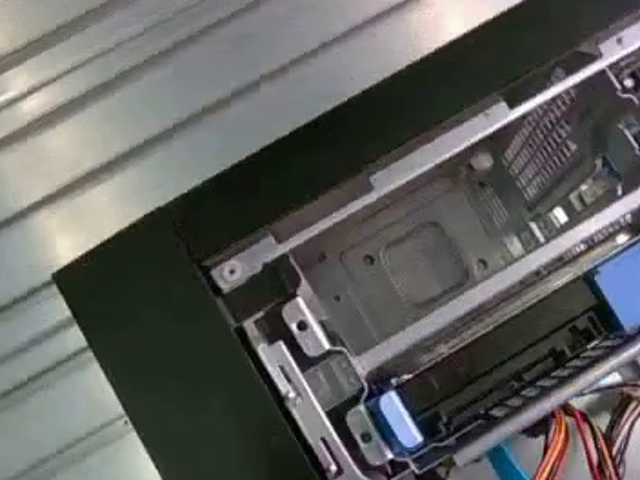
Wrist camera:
Tell me the distance between the spot at (630, 391) and the spot at (64, 173). (in cm) Use a full sentence.
Going straight from the spot at (630, 391) to the spot at (64, 173) covers 31.4 cm.

Tell me the distance between the spot at (462, 68) and the spot at (555, 388). (in cm) Use a full sentence.
Going straight from the spot at (462, 68) to the spot at (555, 388) covers 9.9 cm.

Tell me the distance between the spot at (40, 435) and the spot at (400, 91). (in cm) Use a full sentence.
Going straight from the spot at (40, 435) to the spot at (400, 91) covers 27.9 cm.

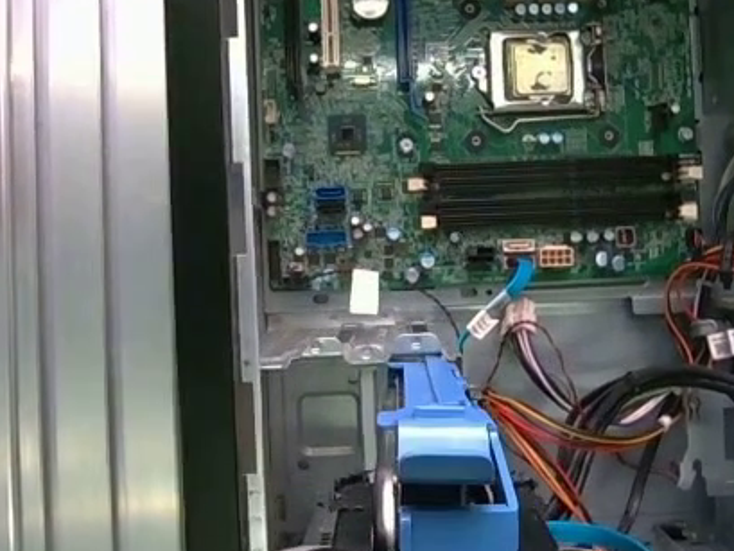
Tell me the distance between the spot at (688, 151) and the spot at (99, 54). (in cm) Use a full sentence.
Going straight from the spot at (688, 151) to the spot at (99, 54) covers 34.6 cm.

Tell me the distance between the spot at (508, 171) and the spot at (11, 297). (in cm) Use a full sentence.
Going straight from the spot at (508, 171) to the spot at (11, 297) covers 29.8 cm.

Tell me the distance between the spot at (214, 420) and the spot at (625, 316). (in cm) Use a full sentence.
Going straight from the spot at (214, 420) to the spot at (625, 316) covers 25.8 cm.

